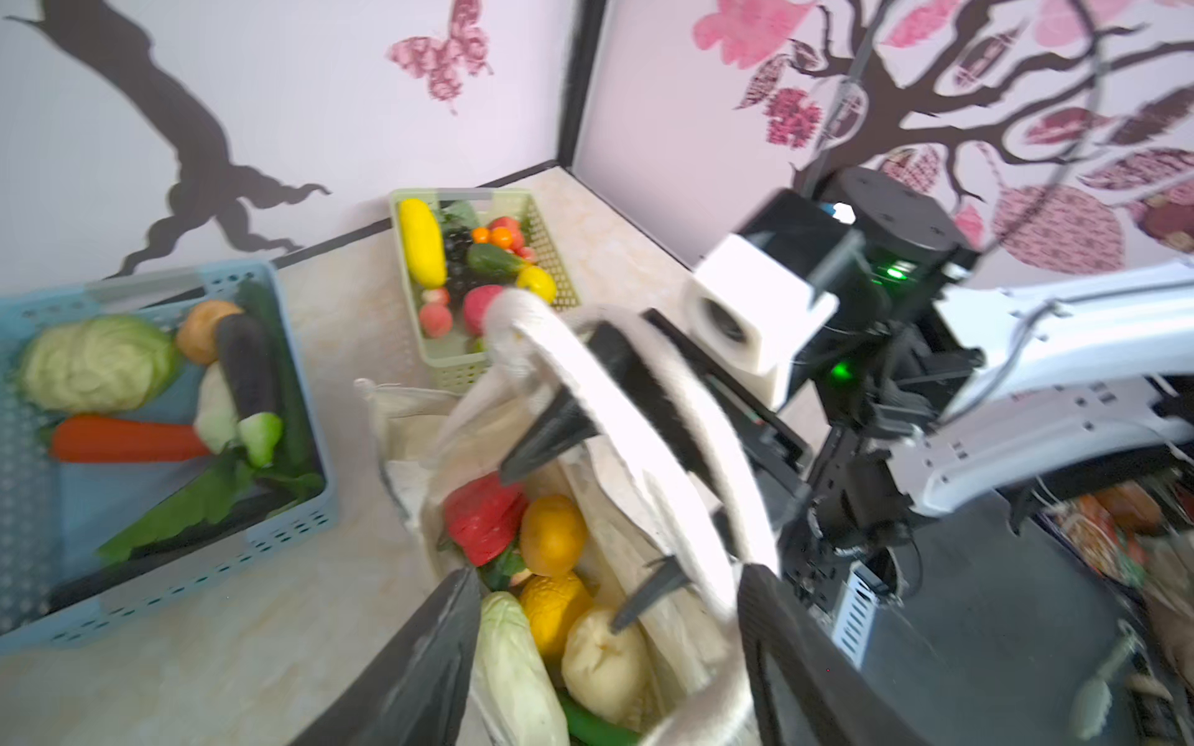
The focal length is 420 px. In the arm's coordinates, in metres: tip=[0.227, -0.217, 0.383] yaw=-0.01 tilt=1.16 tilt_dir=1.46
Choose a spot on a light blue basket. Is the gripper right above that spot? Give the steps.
Light blue basket: pixel (303, 402)
Going straight down, the gripper lands at: (511, 678)
Gap right in the picture ≈ -0.221 m
Gap up in the picture ≈ 0.200 m
Picture right, in the arm's axes = (cos(yaw), sin(yaw)) = (cos(-0.01), sin(-0.01)) = (1.000, -0.010)
Picture up, in the arm's axes = (-sin(yaw), cos(yaw)) = (0.010, 1.000)
Move = gap right × picture right + gap up × picture up = -0.221 × (1.000, -0.010) + 0.200 × (0.010, 1.000) = (-0.219, 0.202) m
Target = tip + move = (0.227, -0.217) + (-0.219, 0.202) = (0.008, -0.015) m
Distance to move = √((-0.219)² + 0.202²) = 0.298 m
Lined up (within 0.02 m)? 0.298 ≥ 0.02, so no
